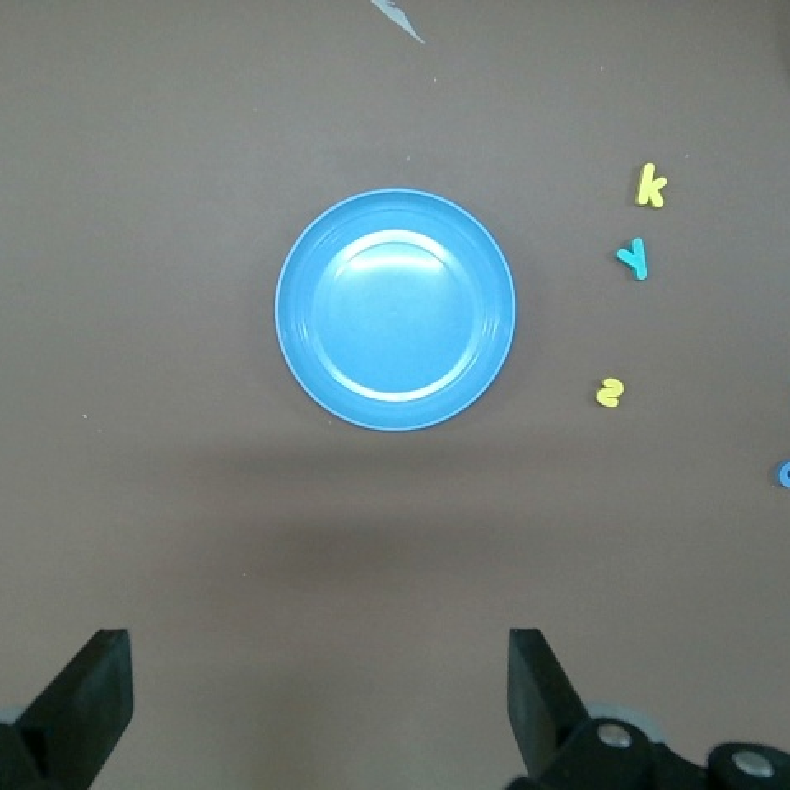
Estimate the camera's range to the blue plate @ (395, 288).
21.2 in
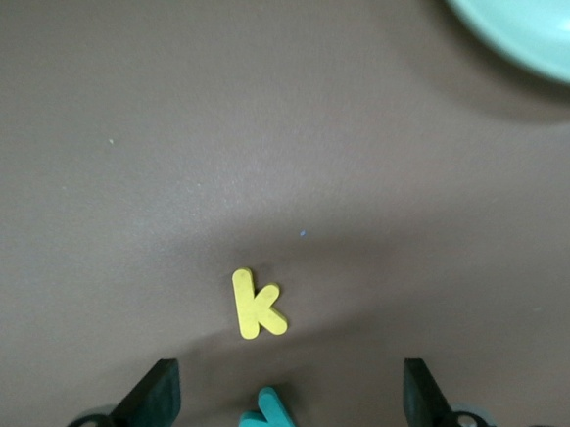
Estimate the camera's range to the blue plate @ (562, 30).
7.7 in
